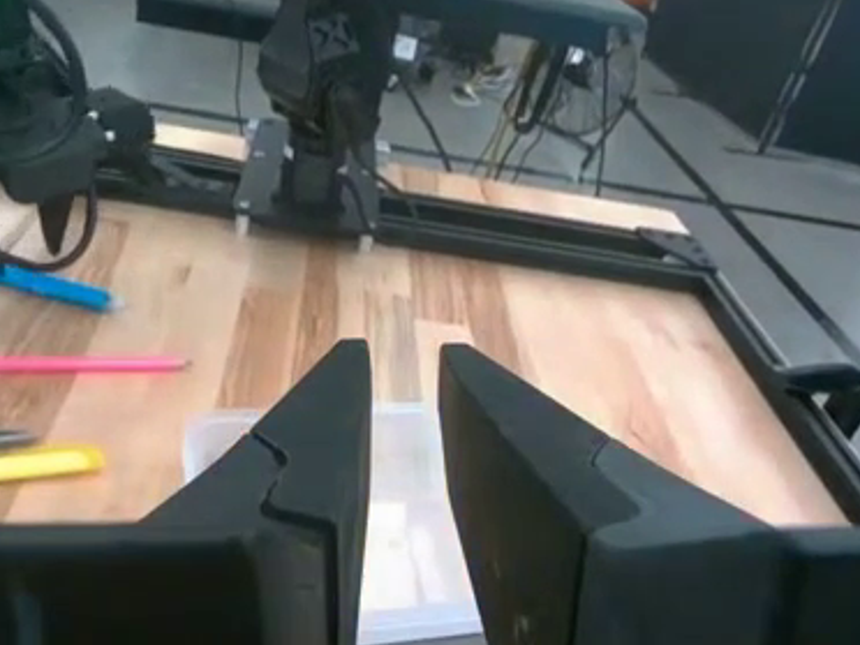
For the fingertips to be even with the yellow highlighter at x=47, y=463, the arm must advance 9.0 in.
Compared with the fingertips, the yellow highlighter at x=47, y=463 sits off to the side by 6.4 in left.
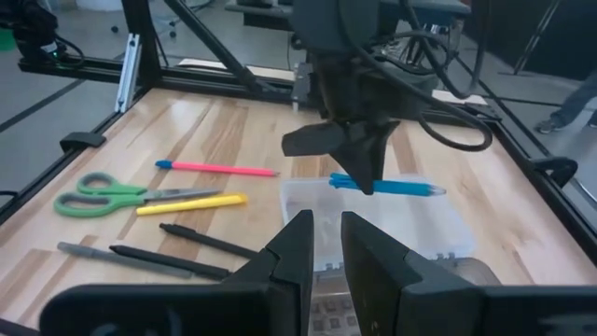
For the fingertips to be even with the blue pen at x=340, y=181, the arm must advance 9.5 in.
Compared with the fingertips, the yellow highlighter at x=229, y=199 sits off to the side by 4.1 in left.
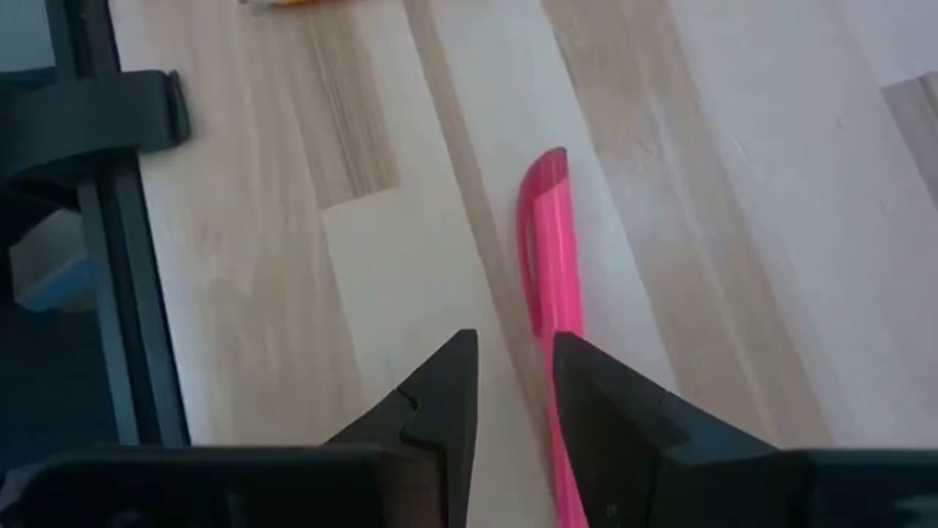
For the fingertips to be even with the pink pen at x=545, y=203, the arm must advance 1.6 in.
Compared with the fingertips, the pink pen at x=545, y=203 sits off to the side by 0.4 in right.
